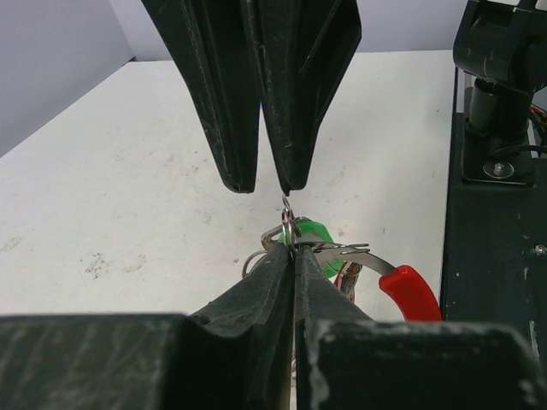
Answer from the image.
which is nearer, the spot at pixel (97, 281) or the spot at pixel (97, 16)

the spot at pixel (97, 281)

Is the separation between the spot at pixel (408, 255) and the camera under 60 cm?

yep

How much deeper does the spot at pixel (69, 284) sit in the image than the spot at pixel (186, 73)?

approximately 27.6 cm

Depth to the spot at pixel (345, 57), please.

approximately 15.2 cm

